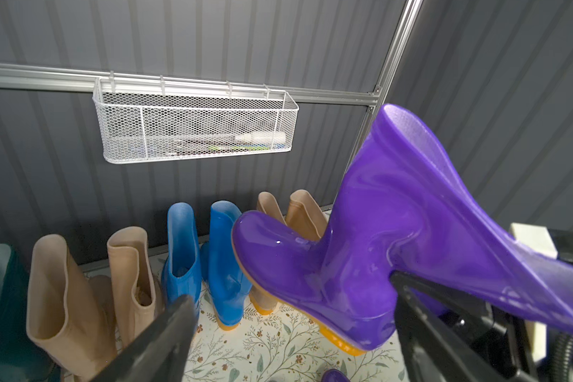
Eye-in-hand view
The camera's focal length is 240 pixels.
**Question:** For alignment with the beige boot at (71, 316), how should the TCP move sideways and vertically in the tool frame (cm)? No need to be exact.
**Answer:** 29 cm left; 22 cm down

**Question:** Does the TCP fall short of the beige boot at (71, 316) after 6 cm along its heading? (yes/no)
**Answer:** yes

